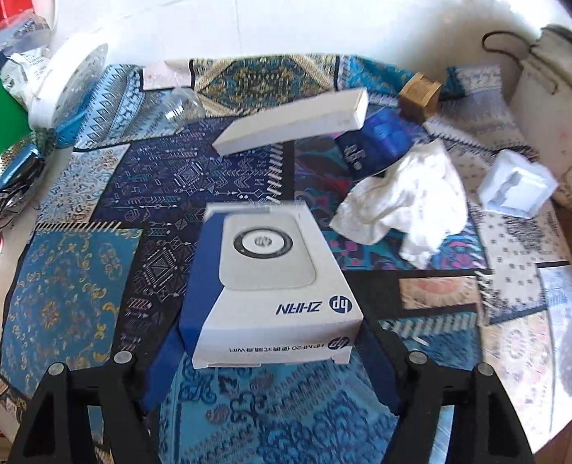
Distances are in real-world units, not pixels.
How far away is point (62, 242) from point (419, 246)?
34.1 centimetres

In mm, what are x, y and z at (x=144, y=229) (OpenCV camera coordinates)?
(-128, -4, 207)

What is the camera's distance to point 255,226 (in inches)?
5.85

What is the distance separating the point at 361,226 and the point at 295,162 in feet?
0.343

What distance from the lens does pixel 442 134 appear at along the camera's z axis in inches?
11.90

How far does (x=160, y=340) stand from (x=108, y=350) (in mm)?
124

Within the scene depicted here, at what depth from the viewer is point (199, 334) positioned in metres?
0.089

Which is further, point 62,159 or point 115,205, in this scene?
point 62,159

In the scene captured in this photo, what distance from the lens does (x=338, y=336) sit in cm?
9.5

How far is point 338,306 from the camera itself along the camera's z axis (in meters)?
0.098

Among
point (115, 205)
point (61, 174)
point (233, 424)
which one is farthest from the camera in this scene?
point (61, 174)

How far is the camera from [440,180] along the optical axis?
0.603 feet

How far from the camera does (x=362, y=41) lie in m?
0.306

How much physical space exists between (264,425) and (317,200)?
0.601 ft

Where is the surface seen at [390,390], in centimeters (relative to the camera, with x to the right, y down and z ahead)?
(3.3, 4.9, 6.4)

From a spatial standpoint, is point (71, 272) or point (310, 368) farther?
point (71, 272)

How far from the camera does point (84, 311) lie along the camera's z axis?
0.527ft

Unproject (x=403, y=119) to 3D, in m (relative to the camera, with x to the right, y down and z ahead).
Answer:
(0.169, -0.163, 0.314)

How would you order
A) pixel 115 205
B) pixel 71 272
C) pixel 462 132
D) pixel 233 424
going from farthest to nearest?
pixel 462 132
pixel 115 205
pixel 71 272
pixel 233 424

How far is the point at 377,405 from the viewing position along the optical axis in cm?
13.3

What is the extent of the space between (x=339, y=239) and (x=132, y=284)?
17.2 centimetres

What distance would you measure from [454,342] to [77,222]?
37.6 cm
